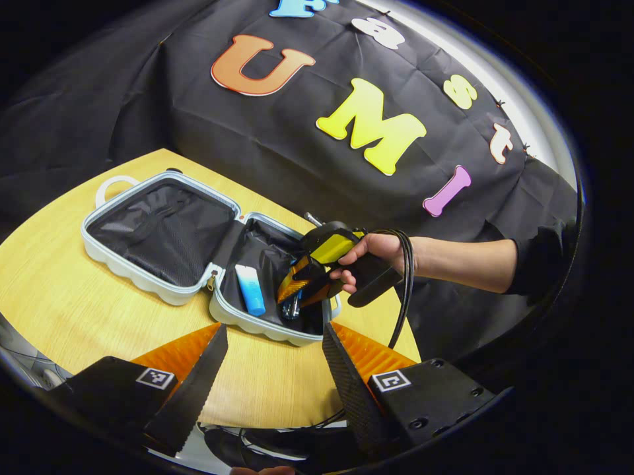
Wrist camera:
<question>camera distance: the surface at (x=329, y=339) less than the white-and-blue tube seen at (x=251, y=289)?</question>
<answer>Yes.</answer>
<question>distance camera the surface at (x=290, y=241)</question>
<answer>0.536 metres.</answer>
<question>Which is at less depth: the surface at (x=316, y=118) or the pale grey suitcase seen at (x=125, y=264)?</question>
<answer>The pale grey suitcase seen at (x=125, y=264).</answer>
<question>Of the surface at (x=183, y=302) and the surface at (x=183, y=207), which has the smaller depth?</question>
<answer>The surface at (x=183, y=302).</answer>
